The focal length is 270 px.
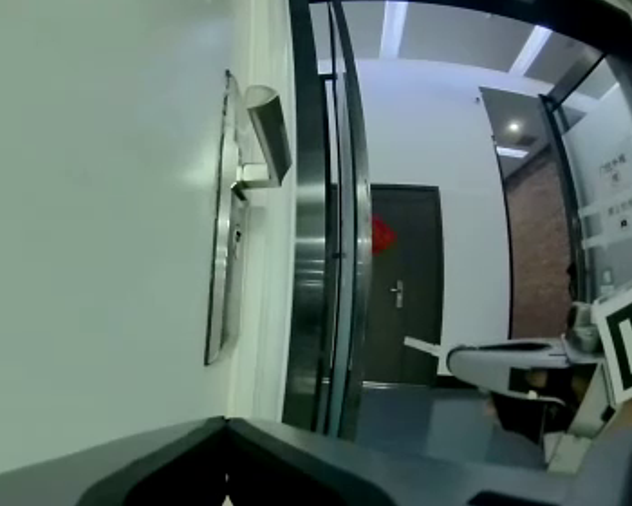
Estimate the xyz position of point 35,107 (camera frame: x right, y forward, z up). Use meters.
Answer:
(-0.100, 0.062, 0.062)

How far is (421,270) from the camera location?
3.332 metres

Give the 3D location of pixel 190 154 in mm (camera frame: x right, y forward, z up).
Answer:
(-97, 200, 83)

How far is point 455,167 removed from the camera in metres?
3.611

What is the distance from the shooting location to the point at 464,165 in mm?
3625

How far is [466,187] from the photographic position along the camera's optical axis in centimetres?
356.8

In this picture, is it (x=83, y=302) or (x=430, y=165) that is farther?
(x=430, y=165)

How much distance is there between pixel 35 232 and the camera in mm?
66

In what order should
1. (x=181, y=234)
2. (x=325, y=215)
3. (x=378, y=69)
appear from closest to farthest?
(x=181, y=234) < (x=325, y=215) < (x=378, y=69)

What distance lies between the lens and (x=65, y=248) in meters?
0.081

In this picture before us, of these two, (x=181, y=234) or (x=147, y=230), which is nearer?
(x=147, y=230)

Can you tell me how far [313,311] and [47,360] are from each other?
557 mm

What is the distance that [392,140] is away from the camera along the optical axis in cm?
363.6

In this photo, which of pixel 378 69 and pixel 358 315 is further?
pixel 378 69

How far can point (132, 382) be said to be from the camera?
122 millimetres

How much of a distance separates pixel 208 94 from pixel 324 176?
45.6 centimetres

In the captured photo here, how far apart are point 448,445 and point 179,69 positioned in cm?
240.2

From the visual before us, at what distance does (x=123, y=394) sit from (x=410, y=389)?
351.3 cm

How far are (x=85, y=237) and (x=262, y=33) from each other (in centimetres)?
48.3

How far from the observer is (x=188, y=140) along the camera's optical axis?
19.6 centimetres

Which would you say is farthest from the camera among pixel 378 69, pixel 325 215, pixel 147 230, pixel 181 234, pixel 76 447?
pixel 378 69

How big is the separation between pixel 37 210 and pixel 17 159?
0.021 m

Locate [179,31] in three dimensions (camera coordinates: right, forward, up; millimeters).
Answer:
(-95, 173, 186)
